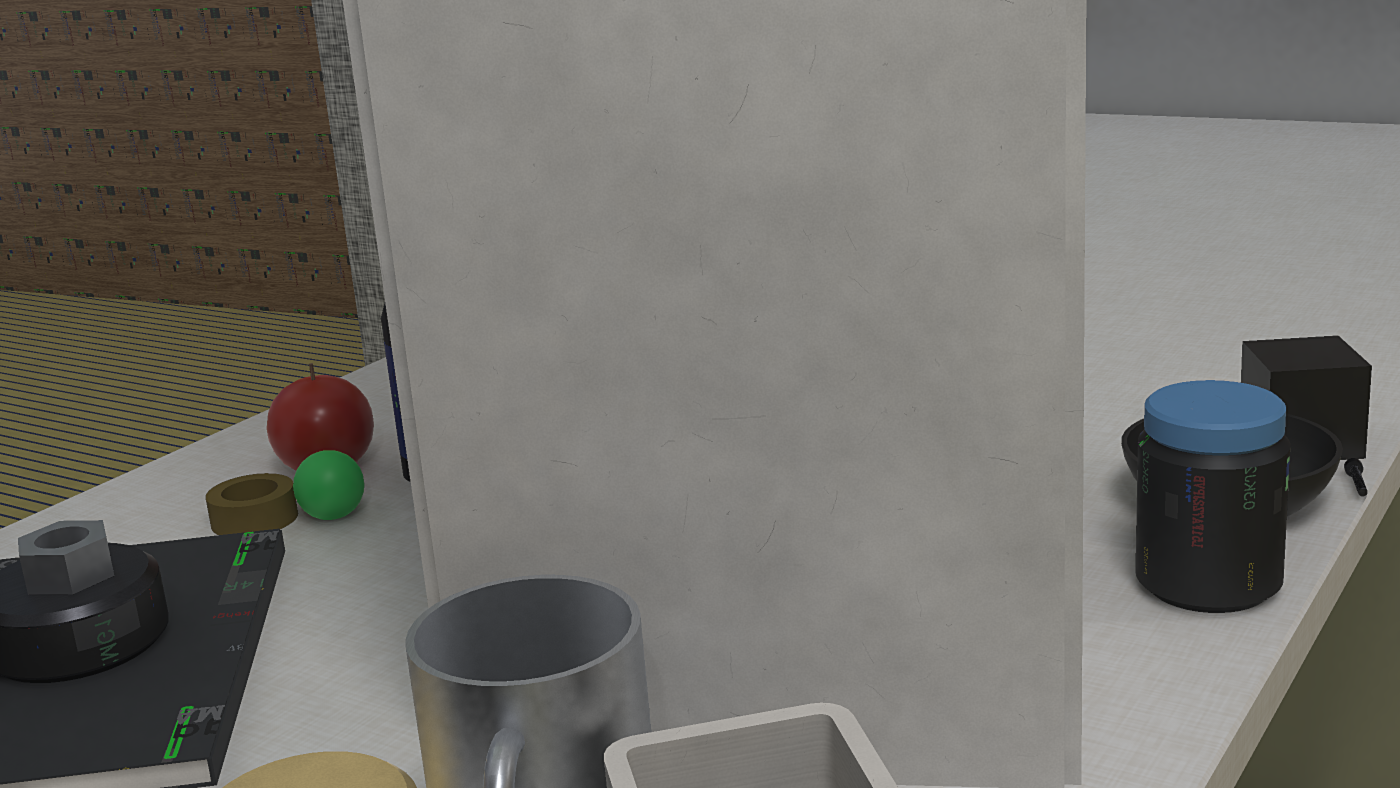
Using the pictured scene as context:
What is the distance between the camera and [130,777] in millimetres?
691

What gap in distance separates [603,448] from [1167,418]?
0.914 feet

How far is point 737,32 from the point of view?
567 mm

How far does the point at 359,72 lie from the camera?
59.7cm

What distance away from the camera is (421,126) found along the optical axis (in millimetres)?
596

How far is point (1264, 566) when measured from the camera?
763 millimetres

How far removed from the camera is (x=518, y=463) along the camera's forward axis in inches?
25.07

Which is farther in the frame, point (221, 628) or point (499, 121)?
point (221, 628)

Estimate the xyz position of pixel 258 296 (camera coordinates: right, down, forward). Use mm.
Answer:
(-1236, -273, 4650)

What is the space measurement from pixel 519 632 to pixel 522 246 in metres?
0.143

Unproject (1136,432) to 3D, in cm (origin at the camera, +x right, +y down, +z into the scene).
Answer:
(23.6, 2.1, 89.9)

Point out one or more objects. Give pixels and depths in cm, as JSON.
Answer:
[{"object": "jar", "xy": [1212, 495], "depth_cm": 74.8}, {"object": "nut", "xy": [65, 557], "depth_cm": 76.0}]

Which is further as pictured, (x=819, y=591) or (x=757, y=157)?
(x=819, y=591)

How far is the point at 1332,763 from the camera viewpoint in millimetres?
2022

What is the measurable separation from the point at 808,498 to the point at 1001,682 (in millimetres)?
104

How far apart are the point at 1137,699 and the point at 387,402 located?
0.603 meters

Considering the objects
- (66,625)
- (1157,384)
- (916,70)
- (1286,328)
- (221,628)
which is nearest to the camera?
(916,70)

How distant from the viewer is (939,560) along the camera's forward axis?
24.52 inches
